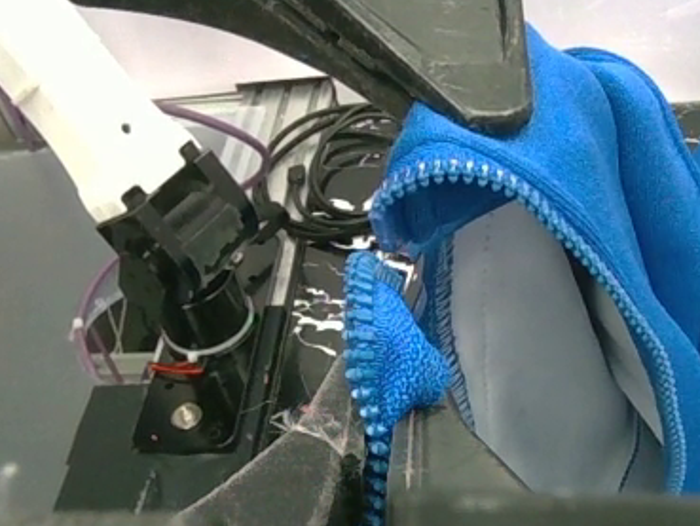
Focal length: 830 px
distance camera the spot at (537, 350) Close to 6.0 in.
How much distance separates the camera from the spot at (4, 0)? 18.3 in or so.
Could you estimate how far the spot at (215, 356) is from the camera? 22.5 in.
